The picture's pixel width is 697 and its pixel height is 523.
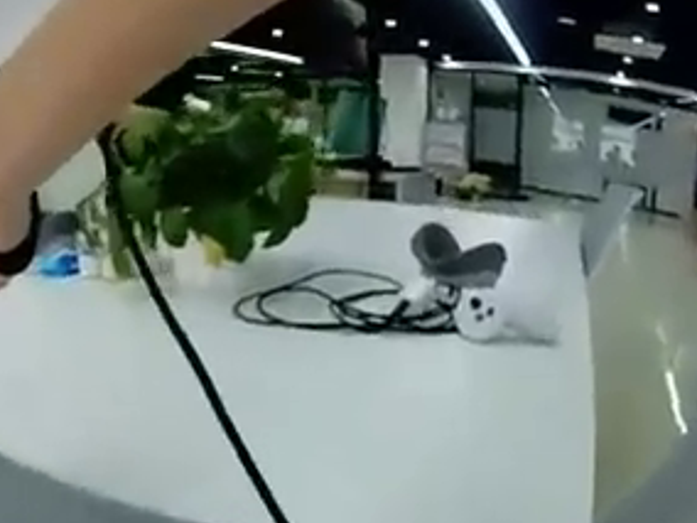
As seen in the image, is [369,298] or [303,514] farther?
[369,298]

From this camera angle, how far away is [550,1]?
4669 mm

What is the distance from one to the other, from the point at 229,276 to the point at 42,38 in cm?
69.9

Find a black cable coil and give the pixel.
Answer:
[339,300]

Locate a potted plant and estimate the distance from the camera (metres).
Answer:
(217, 165), 0.691 metres

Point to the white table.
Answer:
(425,433)

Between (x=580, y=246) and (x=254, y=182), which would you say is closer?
(x=254, y=182)

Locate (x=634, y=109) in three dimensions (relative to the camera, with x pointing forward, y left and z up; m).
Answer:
(5.374, -3.426, 1.918)

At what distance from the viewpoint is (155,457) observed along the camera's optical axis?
357 mm

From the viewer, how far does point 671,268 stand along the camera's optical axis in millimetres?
4732

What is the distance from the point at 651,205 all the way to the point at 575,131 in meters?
1.242

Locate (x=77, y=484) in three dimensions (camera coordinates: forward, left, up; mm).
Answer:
(311, 193, -156)

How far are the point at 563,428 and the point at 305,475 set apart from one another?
245 mm

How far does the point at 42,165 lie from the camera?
19.5 cm

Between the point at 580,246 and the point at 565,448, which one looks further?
the point at 580,246

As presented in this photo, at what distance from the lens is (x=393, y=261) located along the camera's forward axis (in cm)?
100.2

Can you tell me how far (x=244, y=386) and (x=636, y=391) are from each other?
97.61 inches

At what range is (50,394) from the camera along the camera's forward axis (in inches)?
17.08

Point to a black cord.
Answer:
(217,406)

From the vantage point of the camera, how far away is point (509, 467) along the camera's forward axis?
374mm

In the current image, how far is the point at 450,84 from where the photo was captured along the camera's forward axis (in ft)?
20.062
